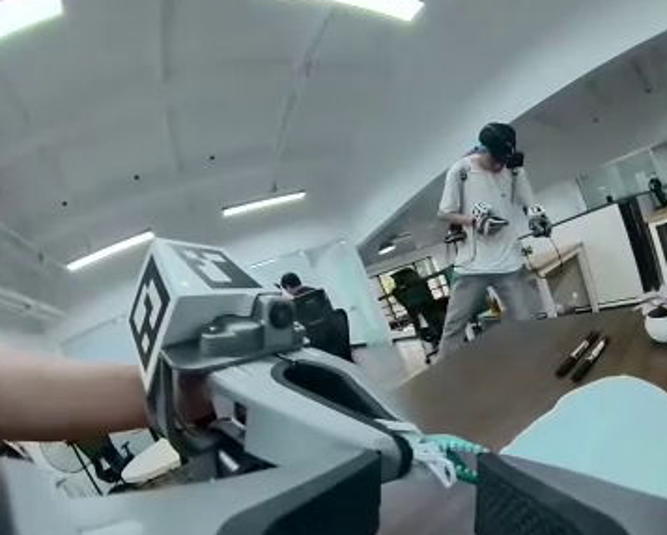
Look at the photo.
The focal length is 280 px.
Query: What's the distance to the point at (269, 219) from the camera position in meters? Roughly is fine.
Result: 5.6 m
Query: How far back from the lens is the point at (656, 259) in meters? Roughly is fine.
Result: 1.3 m
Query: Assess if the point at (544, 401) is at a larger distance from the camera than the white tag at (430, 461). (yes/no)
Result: yes
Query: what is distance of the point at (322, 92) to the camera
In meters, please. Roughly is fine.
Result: 3.5 m
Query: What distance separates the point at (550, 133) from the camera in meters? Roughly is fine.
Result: 3.8 m
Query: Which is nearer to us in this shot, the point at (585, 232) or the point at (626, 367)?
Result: the point at (626, 367)
